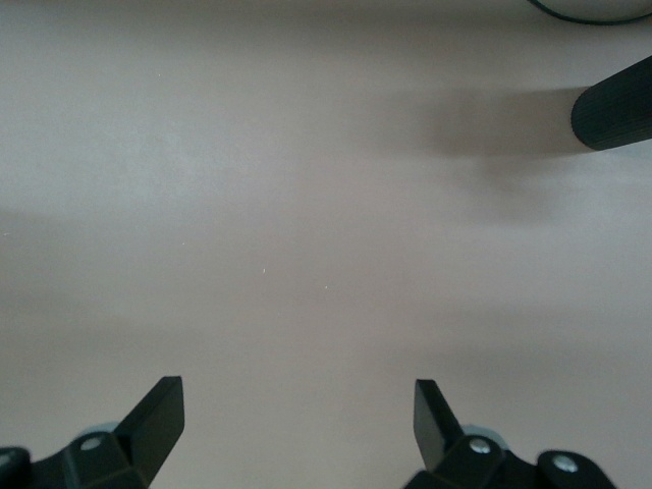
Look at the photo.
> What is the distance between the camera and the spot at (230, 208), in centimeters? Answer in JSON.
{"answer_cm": 59.8}
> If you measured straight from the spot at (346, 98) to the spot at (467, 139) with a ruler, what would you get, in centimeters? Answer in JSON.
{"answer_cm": 18.8}
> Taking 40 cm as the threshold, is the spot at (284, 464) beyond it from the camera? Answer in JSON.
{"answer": true}
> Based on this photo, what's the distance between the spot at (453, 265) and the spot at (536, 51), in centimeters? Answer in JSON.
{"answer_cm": 33.5}
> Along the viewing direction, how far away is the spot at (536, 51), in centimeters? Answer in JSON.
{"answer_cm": 57.1}
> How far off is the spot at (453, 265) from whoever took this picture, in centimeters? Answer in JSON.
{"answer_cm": 59.8}
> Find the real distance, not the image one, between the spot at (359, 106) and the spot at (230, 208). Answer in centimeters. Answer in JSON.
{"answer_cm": 24.5}
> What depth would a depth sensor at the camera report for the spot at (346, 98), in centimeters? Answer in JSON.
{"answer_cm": 58.2}
